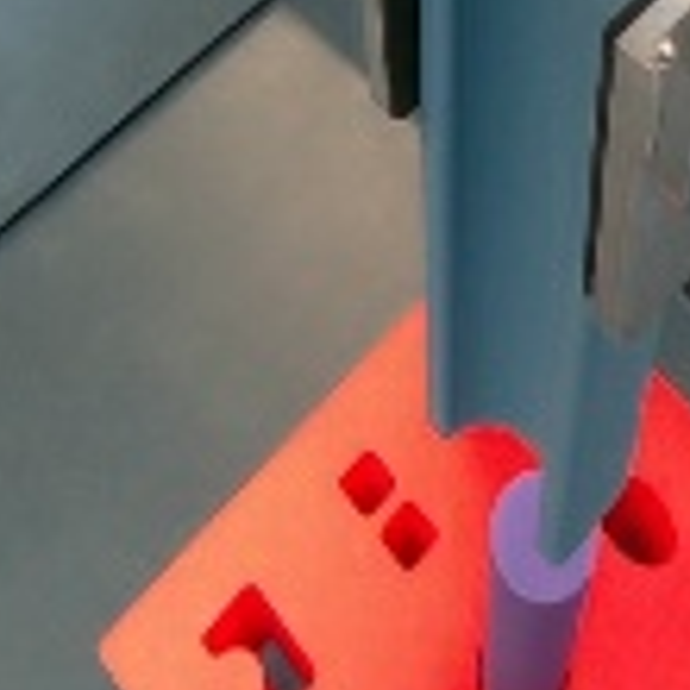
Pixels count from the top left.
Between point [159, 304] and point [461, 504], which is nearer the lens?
point [461, 504]
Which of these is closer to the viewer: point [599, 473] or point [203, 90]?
point [599, 473]
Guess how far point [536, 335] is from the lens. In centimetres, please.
17.8
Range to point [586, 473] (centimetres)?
18.1
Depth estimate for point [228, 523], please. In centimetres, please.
41.2
